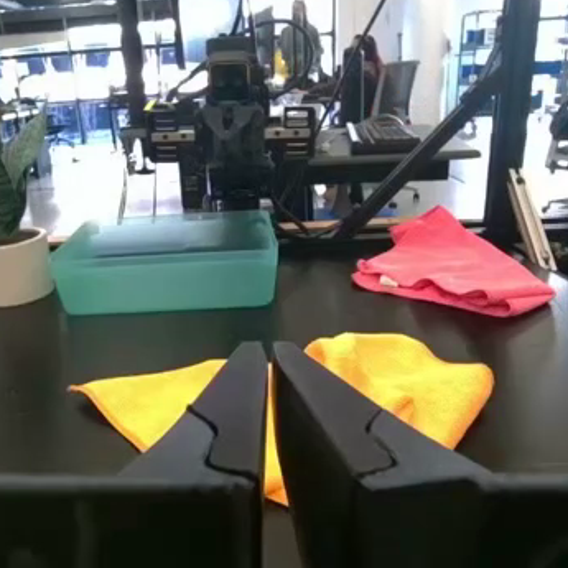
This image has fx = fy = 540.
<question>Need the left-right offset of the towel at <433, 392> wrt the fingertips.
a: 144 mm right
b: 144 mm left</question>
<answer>a</answer>
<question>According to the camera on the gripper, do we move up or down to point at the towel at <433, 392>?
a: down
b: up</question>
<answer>a</answer>
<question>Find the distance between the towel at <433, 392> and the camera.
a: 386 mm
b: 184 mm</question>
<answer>a</answer>
